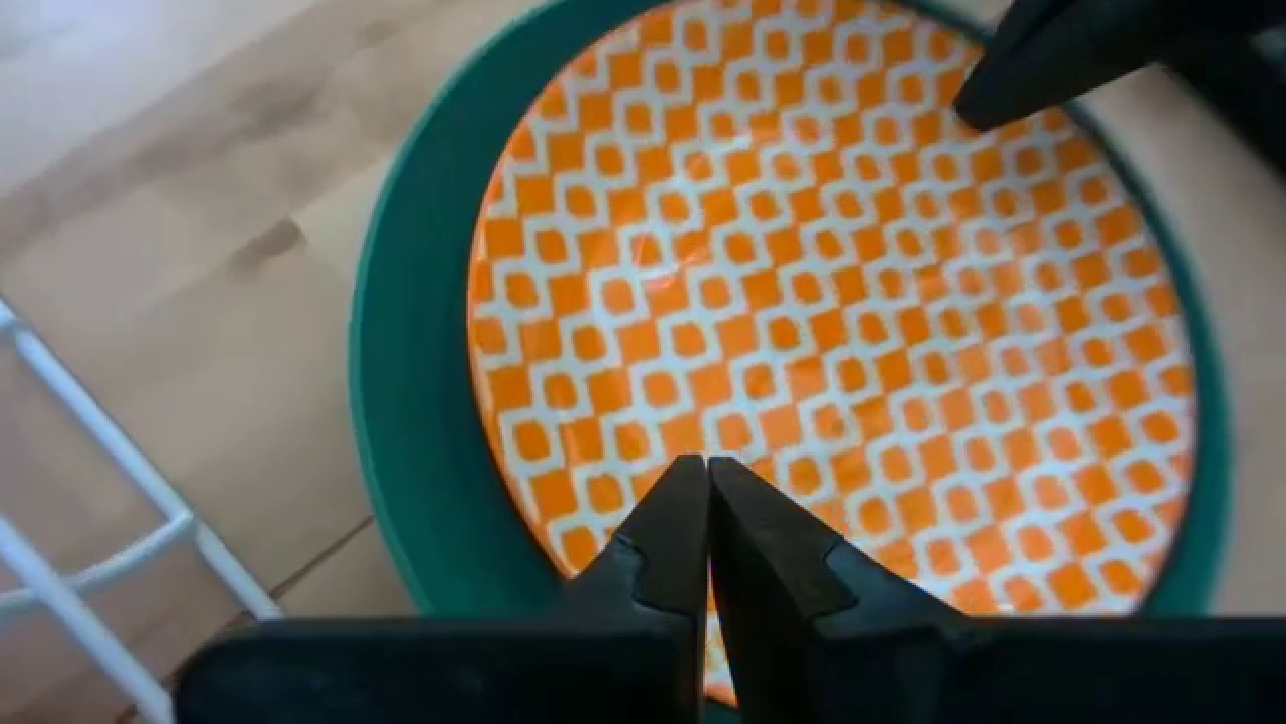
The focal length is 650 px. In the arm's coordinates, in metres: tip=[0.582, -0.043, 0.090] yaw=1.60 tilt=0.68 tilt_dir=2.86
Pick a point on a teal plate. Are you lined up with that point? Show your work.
Teal plate: pixel (475, 566)
Spot straight below the gripper: (613, 518)
Offset right in the image ~ -0.038 m
Offset up in the image ~ -0.013 m
Image right, in the arm's axes = (cos(yaw), sin(yaw)) = (cos(1.60), sin(1.60)) = (-0.029, 1.000)
Image up, in the arm's axes = (-sin(yaw), cos(yaw)) = (-1.000, -0.029)
Move = offset right * image right + offset up * image up = -0.038 * (-0.029, 1.000) + (-0.013) * (-1.000, -0.029) = (0.014, -0.038) m
New position = tip + move = (0.582, -0.043) + (0.014, -0.038) = (0.596, -0.081) m
Distance to move = sqrt(0.014**2 + (-0.038)**2) = 0.040 m
Lined up (within 0.02 m)? 0.040 >= 0.02, so no
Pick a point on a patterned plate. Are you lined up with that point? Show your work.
Patterned plate: pixel (818, 284)
Spot straight below the gripper: (613, 518)
Offset right in the image ~ 0.061 m
Offset up in the image ~ 0.071 m
Image right, in the arm's axes = (cos(yaw), sin(yaw)) = (cos(1.60), sin(1.60)) = (-0.029, 1.000)
Image up, in the arm's axes = (-sin(yaw), cos(yaw)) = (-1.000, -0.029)
Move = offset right * image right + offset up * image up = 0.061 * (-0.029, 1.000) + 0.071 * (-1.000, -0.029) = (-0.073, 0.059) m
New position = tip + move = (0.582, -0.043) + (-0.073, 0.059) = (0.509, 0.016) m
Distance to move = sqrt((-0.073)**2 + 0.059**2) = 0.094 m
Lined up (within 0.02 m)? 0.094 >= 0.02, so no
